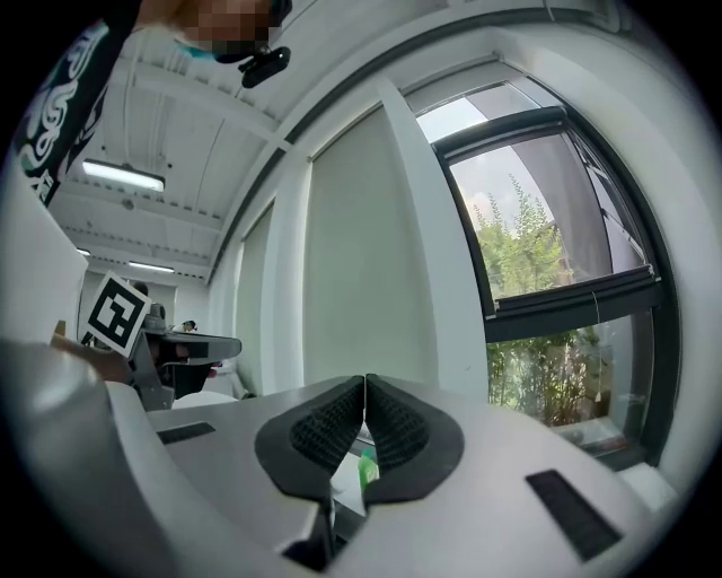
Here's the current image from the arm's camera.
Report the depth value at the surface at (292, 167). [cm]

The surface at (292, 167) sits 117 cm from the camera.

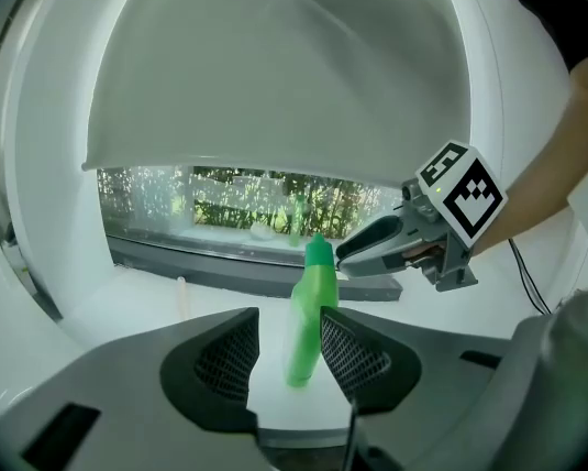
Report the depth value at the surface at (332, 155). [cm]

The surface at (332, 155) sits 20 cm from the camera.

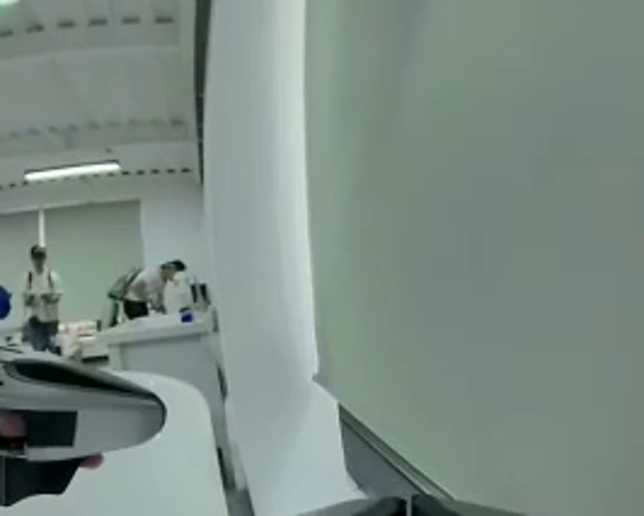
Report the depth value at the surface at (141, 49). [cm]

The surface at (141, 49) sits 284 cm from the camera.

